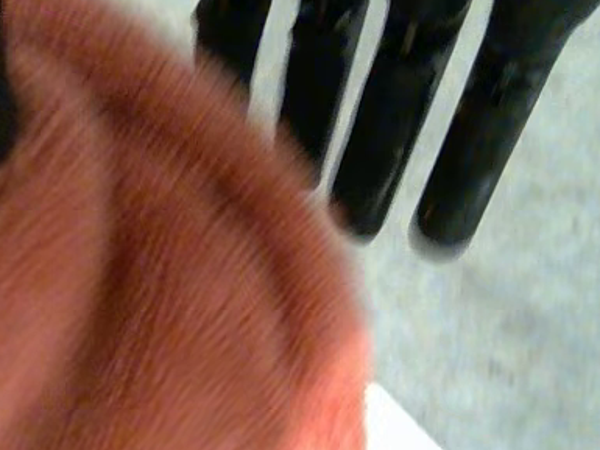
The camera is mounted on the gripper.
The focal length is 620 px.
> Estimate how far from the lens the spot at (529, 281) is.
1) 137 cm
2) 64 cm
2
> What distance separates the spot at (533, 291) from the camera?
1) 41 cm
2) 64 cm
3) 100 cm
2
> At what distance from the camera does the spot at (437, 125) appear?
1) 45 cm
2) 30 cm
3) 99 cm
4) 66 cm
4
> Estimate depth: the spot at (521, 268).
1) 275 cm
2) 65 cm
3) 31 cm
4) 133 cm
2
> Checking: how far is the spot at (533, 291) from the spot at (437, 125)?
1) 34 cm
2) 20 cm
2
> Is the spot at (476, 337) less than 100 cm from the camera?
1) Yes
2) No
1
